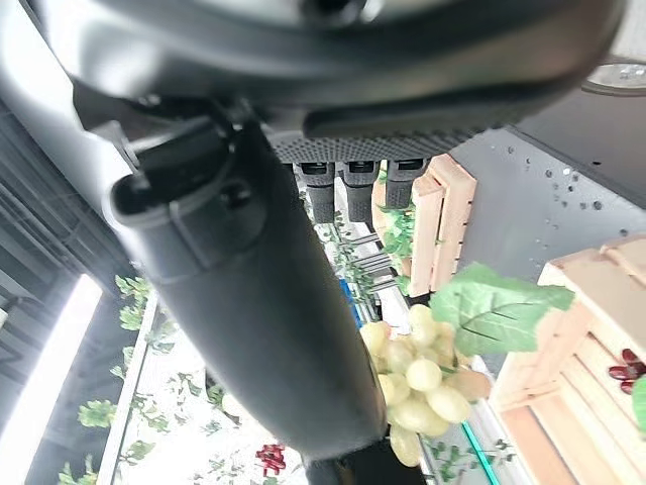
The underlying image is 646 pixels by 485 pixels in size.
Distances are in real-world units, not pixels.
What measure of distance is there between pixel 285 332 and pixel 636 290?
15.67 inches

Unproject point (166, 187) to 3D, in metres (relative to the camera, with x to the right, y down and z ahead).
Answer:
(-0.026, -0.011, 0.051)

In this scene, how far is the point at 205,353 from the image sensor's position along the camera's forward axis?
0.216 feet

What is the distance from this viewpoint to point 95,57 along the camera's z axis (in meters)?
0.044

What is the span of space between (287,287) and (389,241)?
38.46 inches

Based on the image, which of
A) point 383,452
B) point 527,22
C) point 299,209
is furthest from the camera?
point 383,452

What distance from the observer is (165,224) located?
1.96 inches

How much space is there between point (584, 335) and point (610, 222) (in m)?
0.168

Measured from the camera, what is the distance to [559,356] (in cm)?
46.7

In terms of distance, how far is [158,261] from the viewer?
5.3 cm

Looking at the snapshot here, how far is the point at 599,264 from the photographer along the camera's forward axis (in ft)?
1.078

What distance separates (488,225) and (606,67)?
357mm

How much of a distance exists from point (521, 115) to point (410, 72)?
26 millimetres

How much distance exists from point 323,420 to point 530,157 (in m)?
0.547

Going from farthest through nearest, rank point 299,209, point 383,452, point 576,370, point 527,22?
point 576,370 → point 383,452 → point 299,209 → point 527,22

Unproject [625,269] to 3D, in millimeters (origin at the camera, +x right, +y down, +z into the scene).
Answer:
(319, 20, 315)

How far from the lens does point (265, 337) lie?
0.206 feet

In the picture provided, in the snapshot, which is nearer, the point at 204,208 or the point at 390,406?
the point at 204,208

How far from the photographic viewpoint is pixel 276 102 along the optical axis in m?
0.052

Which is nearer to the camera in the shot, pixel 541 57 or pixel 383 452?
pixel 541 57

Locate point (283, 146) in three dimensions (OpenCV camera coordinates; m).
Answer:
(-0.010, -0.027, 0.079)

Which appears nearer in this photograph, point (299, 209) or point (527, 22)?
point (527, 22)

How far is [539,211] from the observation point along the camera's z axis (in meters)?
0.490
